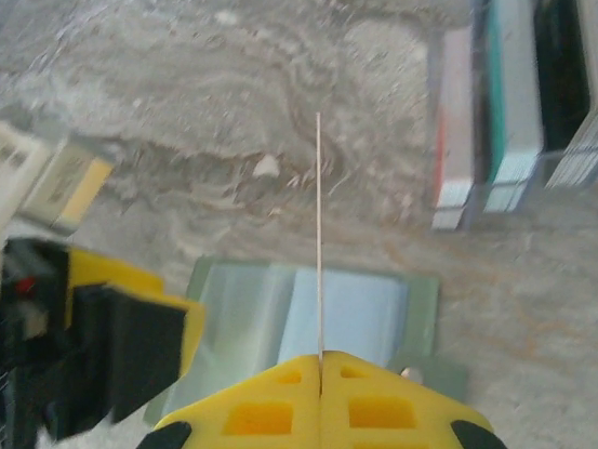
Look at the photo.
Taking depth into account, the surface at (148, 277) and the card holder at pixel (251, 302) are three inches apart.
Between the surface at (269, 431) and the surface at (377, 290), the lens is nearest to the surface at (269, 431).
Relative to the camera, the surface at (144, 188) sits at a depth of fourteen inches.
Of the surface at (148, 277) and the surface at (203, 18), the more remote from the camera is the surface at (203, 18).
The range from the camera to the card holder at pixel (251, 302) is ten inches.
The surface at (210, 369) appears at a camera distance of ten inches.
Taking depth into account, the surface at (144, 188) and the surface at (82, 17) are twelve inches apart.
